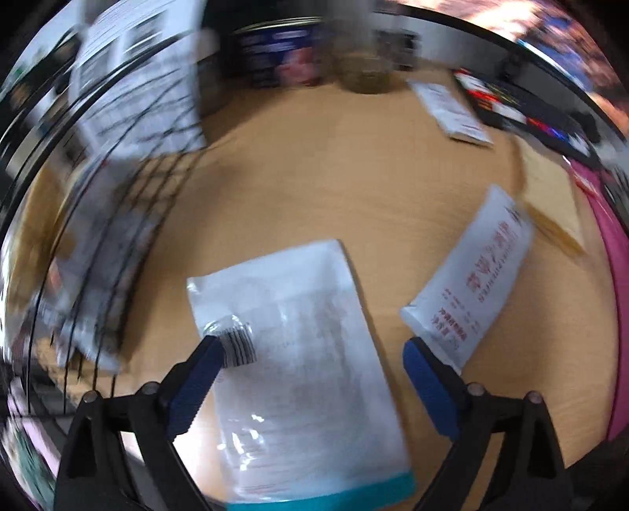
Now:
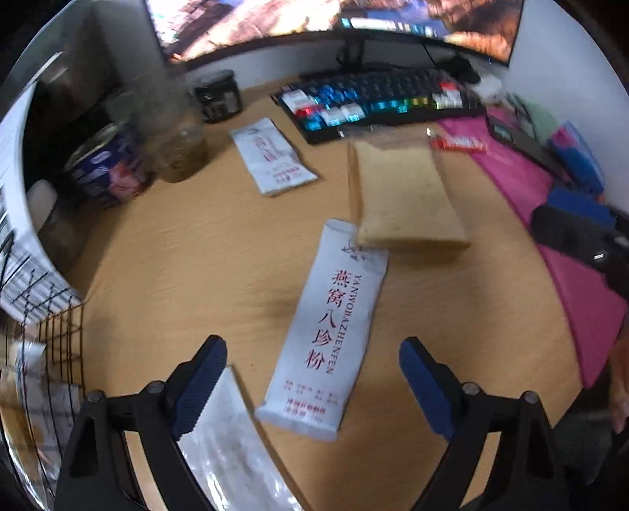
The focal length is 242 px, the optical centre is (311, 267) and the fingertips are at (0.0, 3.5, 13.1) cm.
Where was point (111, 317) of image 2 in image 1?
[242, 168]
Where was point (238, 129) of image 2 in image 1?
[415, 81]
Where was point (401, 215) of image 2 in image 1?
[549, 204]
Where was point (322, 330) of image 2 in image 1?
[485, 260]
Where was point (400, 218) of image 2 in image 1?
[548, 205]
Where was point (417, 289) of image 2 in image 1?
[548, 265]
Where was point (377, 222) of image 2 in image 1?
[534, 198]
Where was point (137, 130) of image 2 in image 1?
[335, 32]
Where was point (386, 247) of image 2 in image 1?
[535, 223]
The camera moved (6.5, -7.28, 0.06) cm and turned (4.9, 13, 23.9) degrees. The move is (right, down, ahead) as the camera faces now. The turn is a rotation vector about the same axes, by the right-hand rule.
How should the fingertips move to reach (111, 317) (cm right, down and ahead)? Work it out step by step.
Same point in image 1: (242, 168)
Lens distortion: too large to triangulate
Depth by eye ≈ 16.4 cm
Right of the camera ≈ -18.5 cm
Down from the camera ≈ 4.6 cm
Offset = (right, down, depth) − fingertips = (-18.5, 4.6, 16.4) − (0.0, 3.5, 13.1) = (-18.5, 1.1, 3.3) cm
Would closing now pinch that exact spot? no
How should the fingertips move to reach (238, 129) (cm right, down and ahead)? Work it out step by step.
Same point in image 1: (415, 81)
Lens distortion: too large to triangulate
Depth by eye ≈ 25.9 cm
Right of the camera ≈ -9.2 cm
Down from the camera ≈ -17.4 cm
Offset = (right, down, depth) − fingertips = (-9.2, -17.4, 25.9) − (0.0, 3.5, 13.1) = (-9.2, -20.9, 12.8) cm
Would closing now pinch that exact spot? no
